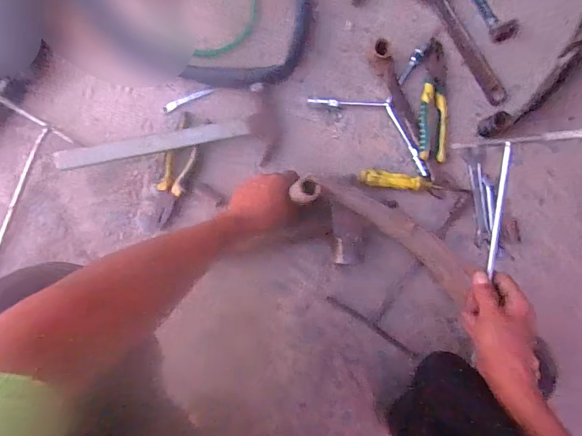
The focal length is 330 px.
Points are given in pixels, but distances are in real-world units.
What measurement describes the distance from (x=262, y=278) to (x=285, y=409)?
0.23m

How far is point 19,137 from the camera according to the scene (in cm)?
57.8

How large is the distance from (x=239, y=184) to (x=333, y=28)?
30.5 cm

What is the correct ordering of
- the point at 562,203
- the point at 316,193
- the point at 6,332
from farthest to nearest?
the point at 562,203, the point at 316,193, the point at 6,332

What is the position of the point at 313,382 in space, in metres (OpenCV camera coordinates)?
(0.041, 0.284, 0.573)

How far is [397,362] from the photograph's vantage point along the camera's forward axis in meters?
0.56

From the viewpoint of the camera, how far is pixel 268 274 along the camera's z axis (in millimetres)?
578

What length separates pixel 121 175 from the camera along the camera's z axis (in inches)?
23.42

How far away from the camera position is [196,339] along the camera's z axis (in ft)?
1.87

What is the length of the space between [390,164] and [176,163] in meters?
0.36

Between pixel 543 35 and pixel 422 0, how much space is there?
0.726 feet

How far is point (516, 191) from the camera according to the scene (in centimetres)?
55.2

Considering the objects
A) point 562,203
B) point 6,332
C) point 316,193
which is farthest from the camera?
point 562,203

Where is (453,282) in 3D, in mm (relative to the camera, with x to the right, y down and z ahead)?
(274, 110, 539)

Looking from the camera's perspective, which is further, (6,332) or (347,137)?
(347,137)

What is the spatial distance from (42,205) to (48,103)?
0.545 feet

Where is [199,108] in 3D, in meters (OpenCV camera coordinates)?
(-0.150, -0.182, 0.573)

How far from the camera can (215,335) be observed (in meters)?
0.58

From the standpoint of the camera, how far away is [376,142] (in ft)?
1.86

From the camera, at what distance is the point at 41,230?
1.971 feet

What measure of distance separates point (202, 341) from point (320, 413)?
0.779 feet

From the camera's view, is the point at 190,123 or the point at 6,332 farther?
the point at 190,123

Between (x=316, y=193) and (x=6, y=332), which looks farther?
(x=316, y=193)
